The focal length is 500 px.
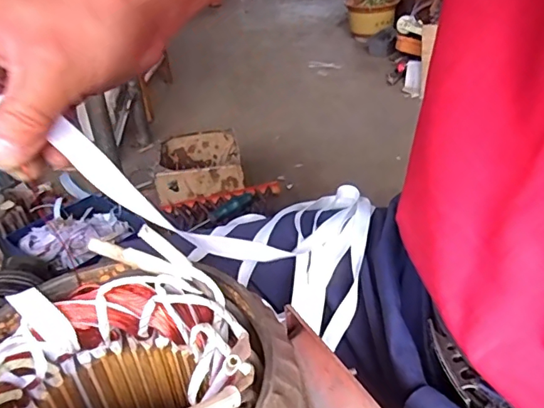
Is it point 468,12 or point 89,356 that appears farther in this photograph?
point 89,356

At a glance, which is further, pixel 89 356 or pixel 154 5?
pixel 89 356

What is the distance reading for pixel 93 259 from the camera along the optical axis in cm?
107.9

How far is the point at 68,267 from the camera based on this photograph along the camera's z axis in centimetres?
113.3

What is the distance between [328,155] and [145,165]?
0.571 m

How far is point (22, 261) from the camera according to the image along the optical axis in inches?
38.96

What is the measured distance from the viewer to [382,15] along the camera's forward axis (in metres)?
2.276

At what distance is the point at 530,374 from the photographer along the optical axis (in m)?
0.290

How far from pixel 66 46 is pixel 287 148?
1.367 metres

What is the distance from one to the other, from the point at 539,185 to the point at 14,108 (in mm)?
264

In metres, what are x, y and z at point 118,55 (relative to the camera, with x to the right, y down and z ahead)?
(-0.075, -0.072, 0.244)

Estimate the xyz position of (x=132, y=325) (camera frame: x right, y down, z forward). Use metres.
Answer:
(-0.082, 0.071, 0.298)

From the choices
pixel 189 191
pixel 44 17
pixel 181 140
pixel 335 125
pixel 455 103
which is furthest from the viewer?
pixel 335 125

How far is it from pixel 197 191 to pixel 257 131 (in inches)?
24.95

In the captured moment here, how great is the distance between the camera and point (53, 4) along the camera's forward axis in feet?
0.757

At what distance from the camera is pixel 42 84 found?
0.758 ft

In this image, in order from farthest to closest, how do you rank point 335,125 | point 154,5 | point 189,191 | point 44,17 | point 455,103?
1. point 335,125
2. point 189,191
3. point 455,103
4. point 154,5
5. point 44,17

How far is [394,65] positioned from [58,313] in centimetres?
197.1

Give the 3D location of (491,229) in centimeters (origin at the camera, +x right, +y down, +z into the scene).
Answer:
(13.0, 1.5, 28.6)

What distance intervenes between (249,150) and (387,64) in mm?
872

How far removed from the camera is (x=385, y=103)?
180.8cm

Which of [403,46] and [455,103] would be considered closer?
[455,103]

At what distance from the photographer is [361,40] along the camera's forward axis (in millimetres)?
2277
